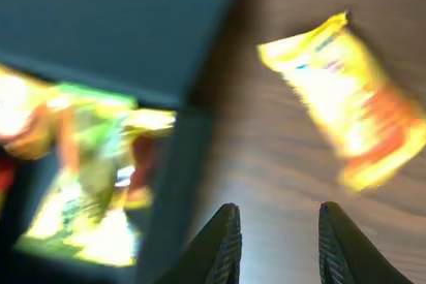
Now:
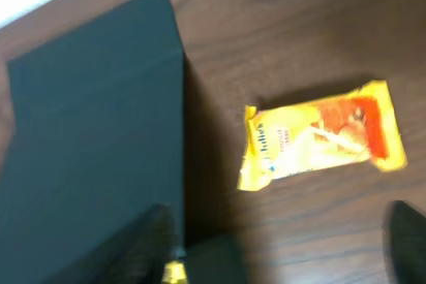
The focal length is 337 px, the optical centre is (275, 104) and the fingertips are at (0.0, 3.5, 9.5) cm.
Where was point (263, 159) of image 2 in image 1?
[304, 55]
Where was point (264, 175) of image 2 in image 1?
[289, 64]
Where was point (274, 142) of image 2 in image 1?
[326, 58]
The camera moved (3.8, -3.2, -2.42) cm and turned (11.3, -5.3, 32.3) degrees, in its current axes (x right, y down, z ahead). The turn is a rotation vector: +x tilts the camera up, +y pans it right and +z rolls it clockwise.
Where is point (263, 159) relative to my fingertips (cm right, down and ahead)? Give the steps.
Match in image 1: (304, 55)
Lens distortion: small
Without the rotation = (304, 55) rotated by (-11.3, 5.3, -32.3) degrees = (321, 102)
Shift in x = 321 - 263 = 58 px
Pixels from centre = 321 - 275 = 46 px
Depth = (focal length * move right - pixels from centre * move ahead) / shift = (337 * 3.8 - 46 * (-2.42)) / 58 = (1280.6 - (-111.32)) / 58 = 1391.92 / 58 = 24.0 cm
Right of the camera = (x - centre x) * depth / focal length = (263 - 275) * 24.0 / 337 = -0.9 cm
Down from the camera = (y - centre y) * depth / focal length = (159 - 104) * 24.0 / 337 = 3.9 cm
From the fingertips = (right, down, depth) - fingertips = (-0.9, 3.9, 24.0) - (0.0, 3.5, 9.5) = (-0.9, 0.4, 14.5) cm
Between the fingers? no
